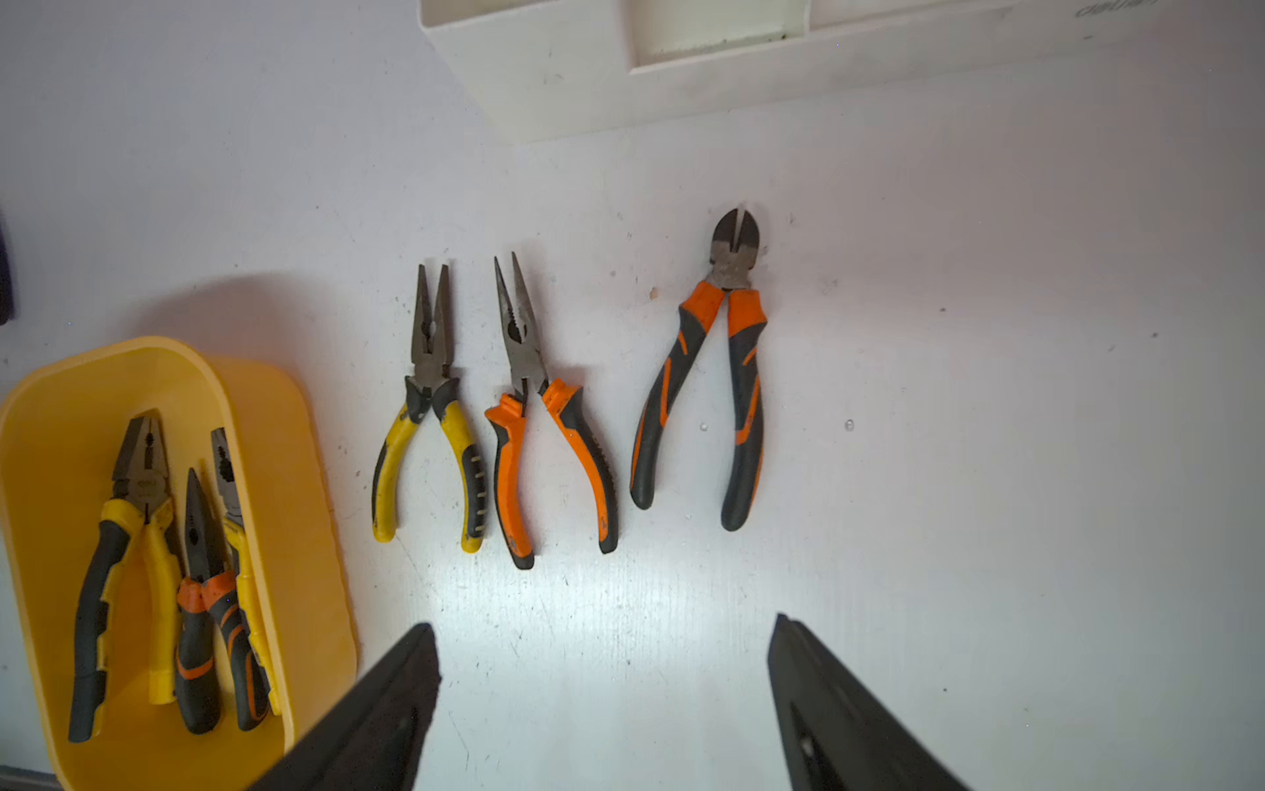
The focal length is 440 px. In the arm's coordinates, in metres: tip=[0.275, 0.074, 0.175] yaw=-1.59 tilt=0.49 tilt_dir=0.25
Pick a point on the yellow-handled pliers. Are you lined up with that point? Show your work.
Yellow-handled pliers: pixel (428, 388)
Going straight down, the gripper lands at: (657, 489)
Gap right in the picture ≈ -0.139 m
Gap up in the picture ≈ 0.055 m
Picture right, in the arm's axes = (cos(yaw), sin(yaw)) = (cos(-1.59), sin(-1.59)) = (-0.019, -1.000)
Picture up, in the arm's axes = (-sin(yaw), cos(yaw)) = (1.000, -0.019)
Move = gap right × picture right + gap up × picture up = -0.139 × (-0.019, -1.000) + 0.055 × (1.000, -0.019) = (0.058, 0.138) m
New position = tip + move = (0.275, 0.074) + (0.058, 0.138) = (0.333, 0.212) m
Length of the move = √(0.058² + 0.138²) = 0.150 m
Lined up (within 0.02 m)? 0.150 ≥ 0.02, so no
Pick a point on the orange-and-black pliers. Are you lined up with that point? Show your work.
Orange-and-black pliers: pixel (735, 240)
Going straight down, the gripper lands at: (657, 489)
Gap right in the picture ≈ 0.042 m
Gap up in the picture ≈ 0.131 m
Picture right, in the arm's axes = (cos(yaw), sin(yaw)) = (cos(-1.59), sin(-1.59)) = (-0.019, -1.000)
Picture up, in the arm's axes = (-sin(yaw), cos(yaw)) = (1.000, -0.019)
Move = gap right × picture right + gap up × picture up = 0.042 × (-0.019, -1.000) + 0.131 × (1.000, -0.019) = (0.130, -0.044) m
New position = tip + move = (0.275, 0.074) + (0.130, -0.044) = (0.405, 0.030) m
Length of the move = √(0.130² + (-0.044)²) = 0.137 m
Lined up (within 0.02 m)? 0.137 ≥ 0.02, so no
